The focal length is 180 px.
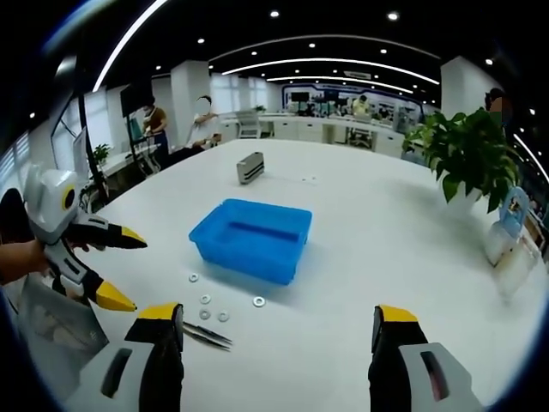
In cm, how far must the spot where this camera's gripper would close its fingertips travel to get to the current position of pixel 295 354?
9.9

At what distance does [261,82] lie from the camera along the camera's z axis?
518.5 cm

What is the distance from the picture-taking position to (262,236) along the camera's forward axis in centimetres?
32.5

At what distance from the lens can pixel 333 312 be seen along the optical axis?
0.204 meters

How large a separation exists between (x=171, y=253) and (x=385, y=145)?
2682mm

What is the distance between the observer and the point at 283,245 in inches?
12.08

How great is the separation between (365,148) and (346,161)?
4.006 m

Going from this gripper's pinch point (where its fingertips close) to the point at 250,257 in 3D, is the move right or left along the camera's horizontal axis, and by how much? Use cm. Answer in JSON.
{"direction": "left", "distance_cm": 3.6}

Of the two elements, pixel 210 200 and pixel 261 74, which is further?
pixel 261 74

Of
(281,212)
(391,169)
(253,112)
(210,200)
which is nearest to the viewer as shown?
(281,212)

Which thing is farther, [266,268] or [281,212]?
[281,212]

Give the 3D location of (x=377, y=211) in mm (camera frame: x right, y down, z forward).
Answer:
(242, -18, 385)

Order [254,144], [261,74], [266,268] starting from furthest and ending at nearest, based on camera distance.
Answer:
[261,74] > [254,144] > [266,268]

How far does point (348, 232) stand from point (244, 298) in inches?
8.86

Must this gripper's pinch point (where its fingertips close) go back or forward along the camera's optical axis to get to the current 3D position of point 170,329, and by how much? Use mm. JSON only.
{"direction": "back", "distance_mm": 61}

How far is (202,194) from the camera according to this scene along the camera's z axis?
48.3cm

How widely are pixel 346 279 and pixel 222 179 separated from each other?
1.548 ft

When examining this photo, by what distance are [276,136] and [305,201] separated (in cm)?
271.1

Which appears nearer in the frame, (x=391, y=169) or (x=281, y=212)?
(x=281, y=212)

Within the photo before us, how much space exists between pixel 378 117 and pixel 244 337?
17.779 feet

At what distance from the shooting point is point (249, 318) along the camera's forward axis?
20.3cm

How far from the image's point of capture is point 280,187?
1.616 feet

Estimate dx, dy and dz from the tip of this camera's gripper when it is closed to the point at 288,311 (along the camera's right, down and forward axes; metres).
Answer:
(0.012, 0.055, 0.085)

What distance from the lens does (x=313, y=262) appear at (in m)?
0.276

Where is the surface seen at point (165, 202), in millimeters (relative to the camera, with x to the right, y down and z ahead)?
(-327, -50, 461)

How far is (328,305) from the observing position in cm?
21.2

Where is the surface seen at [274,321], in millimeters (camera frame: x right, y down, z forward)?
(-2, 126, 199)
